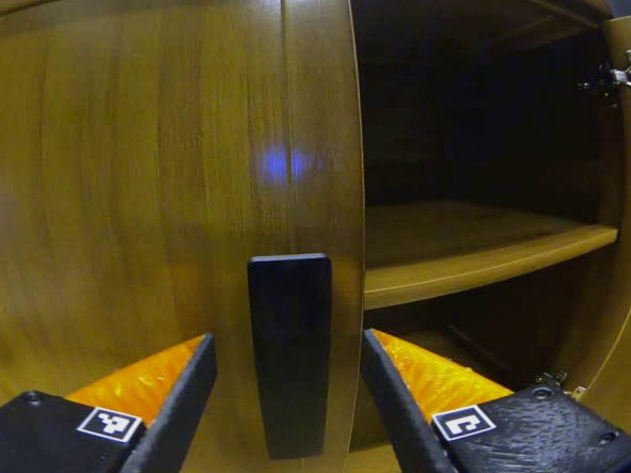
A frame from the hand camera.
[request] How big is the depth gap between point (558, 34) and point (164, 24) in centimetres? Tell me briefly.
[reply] Around 10.4 cm, I think.
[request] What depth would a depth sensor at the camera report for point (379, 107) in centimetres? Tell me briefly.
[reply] That's 48.8 cm.
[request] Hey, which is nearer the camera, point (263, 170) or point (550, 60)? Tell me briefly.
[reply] Point (263, 170) is in front.
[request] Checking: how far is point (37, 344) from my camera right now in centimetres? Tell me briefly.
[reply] Roughly 14.3 cm.
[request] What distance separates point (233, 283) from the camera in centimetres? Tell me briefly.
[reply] Point (233, 283) sits about 15.6 cm away.
